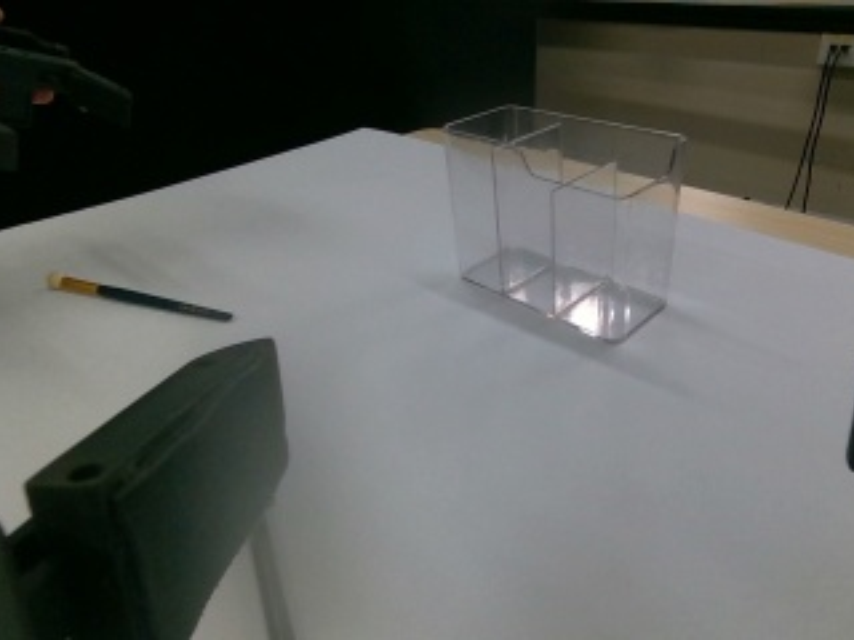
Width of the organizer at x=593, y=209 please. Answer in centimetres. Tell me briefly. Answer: Side to side, the width of the organizer at x=593, y=209 is about 13 centimetres.
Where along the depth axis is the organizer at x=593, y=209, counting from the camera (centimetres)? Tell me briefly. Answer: In this image, the depth of the organizer at x=593, y=209 is roughly 28 centimetres.
